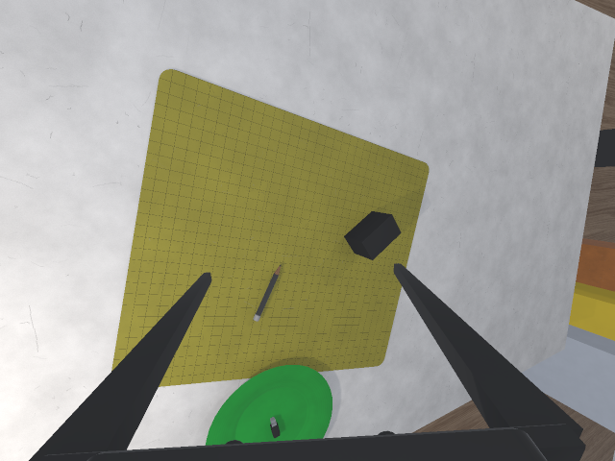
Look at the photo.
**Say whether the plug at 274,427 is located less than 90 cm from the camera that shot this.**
yes

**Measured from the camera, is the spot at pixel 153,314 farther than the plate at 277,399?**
no

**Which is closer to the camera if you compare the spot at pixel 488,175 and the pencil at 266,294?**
the pencil at 266,294

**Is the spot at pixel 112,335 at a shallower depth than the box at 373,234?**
yes

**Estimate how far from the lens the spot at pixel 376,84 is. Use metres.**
approximately 0.484 m

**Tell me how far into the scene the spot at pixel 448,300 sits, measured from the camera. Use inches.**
approximately 26.0 in

